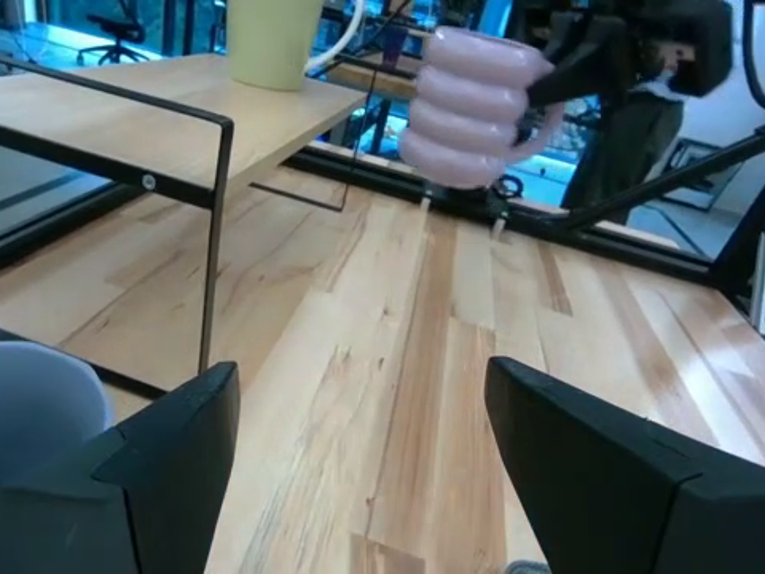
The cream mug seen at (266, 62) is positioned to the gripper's left.
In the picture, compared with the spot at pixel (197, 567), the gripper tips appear higher.
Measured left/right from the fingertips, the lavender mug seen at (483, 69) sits 4.2 in right.
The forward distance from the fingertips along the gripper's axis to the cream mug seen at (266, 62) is 17.0 in.
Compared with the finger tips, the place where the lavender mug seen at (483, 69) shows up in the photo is higher.
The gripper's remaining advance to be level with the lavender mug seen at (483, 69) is 11.6 in.
